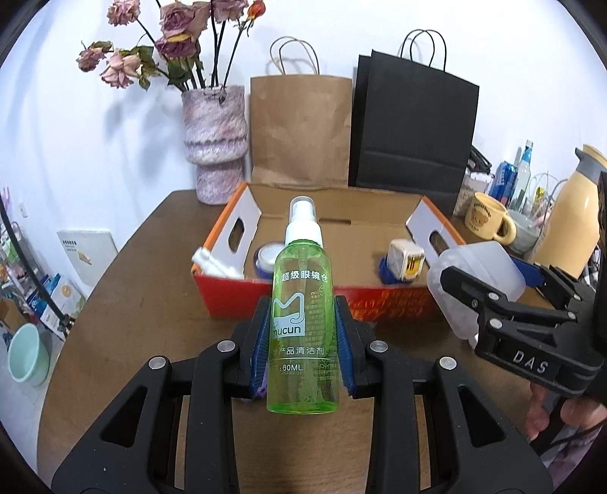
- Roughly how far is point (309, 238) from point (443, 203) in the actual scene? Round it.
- roughly 45 centimetres
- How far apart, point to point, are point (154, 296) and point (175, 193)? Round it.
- roughly 34 centimetres
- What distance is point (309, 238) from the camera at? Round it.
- roughly 13 centimetres
